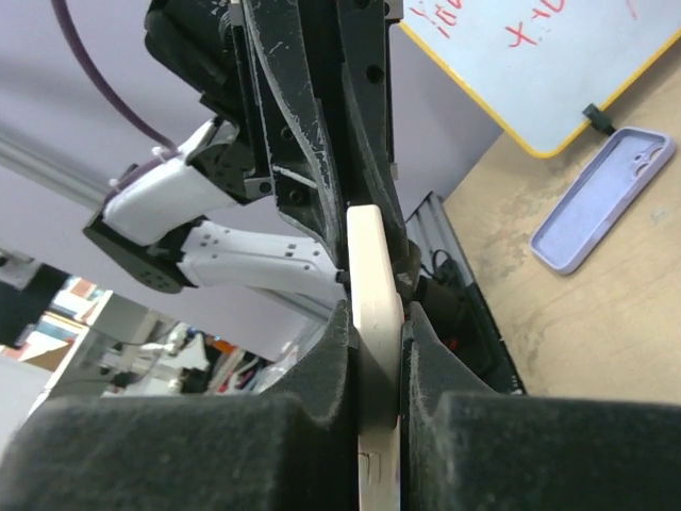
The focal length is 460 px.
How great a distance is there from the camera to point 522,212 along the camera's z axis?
52.3 cm

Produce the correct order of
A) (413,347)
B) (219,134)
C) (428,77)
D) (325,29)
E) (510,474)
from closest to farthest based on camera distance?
1. (510,474)
2. (413,347)
3. (325,29)
4. (219,134)
5. (428,77)

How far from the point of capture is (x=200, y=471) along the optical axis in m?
0.03

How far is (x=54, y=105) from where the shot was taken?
69.6 cm

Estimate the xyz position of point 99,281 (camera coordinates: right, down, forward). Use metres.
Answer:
(-0.504, 0.055, 1.021)

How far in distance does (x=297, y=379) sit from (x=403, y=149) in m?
0.68

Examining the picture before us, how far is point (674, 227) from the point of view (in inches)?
13.33

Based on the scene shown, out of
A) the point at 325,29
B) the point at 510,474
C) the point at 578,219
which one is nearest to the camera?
the point at 510,474

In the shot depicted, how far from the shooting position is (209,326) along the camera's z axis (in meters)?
1.04

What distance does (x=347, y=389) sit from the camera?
79 mm

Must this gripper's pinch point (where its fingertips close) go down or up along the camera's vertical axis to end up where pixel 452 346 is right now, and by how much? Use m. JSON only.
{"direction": "down", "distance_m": 0.082}

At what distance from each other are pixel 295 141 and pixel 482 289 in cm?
37.1

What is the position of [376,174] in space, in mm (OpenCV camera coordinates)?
(14, -31, 177)

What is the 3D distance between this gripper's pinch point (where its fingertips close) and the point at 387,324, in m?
0.04

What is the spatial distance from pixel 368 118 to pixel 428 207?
58.3 centimetres

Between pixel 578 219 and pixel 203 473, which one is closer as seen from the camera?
pixel 203 473

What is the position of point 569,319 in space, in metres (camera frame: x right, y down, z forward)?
(0.202, 0.057, 0.388)

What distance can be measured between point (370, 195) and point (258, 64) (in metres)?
0.08

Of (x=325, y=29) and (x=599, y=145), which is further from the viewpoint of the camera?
(x=599, y=145)

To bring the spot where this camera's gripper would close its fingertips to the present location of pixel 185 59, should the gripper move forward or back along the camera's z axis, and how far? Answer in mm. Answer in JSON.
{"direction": "forward", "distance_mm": 136}

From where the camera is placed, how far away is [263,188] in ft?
0.79

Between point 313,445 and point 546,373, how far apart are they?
1.302 feet

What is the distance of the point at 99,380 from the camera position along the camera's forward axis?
3.878 ft

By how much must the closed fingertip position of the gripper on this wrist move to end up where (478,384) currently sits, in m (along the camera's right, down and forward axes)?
(0.010, 0.005, -0.071)

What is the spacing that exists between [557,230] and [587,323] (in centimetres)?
11.8

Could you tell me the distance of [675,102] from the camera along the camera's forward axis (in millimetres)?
397
